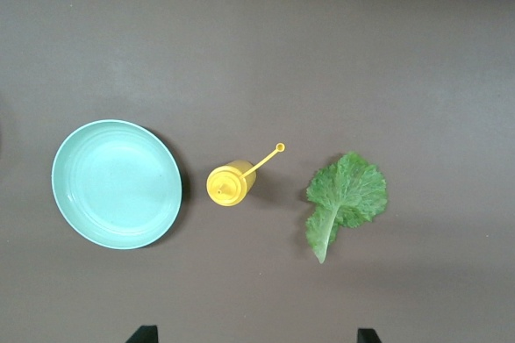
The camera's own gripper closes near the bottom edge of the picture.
If the gripper were to line up with the green lettuce leaf at (347, 189), would it shift left or right? Tell me briefly. -> Confirmed: right.
Teleop question: on the wrist feed, do I drive up or down to aim at the green lettuce leaf at (347, 189)? Answer in a sentence. -> It has to go up to point at the green lettuce leaf at (347, 189).
